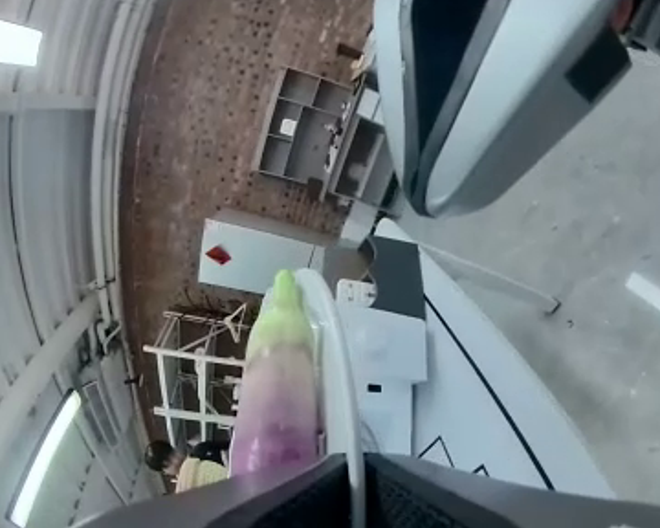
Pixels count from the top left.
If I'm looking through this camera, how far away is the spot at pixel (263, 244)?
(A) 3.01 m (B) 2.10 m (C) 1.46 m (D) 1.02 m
(B)
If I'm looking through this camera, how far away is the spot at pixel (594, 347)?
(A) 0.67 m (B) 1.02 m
(A)
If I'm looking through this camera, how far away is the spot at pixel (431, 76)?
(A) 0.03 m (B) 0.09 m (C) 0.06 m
(B)
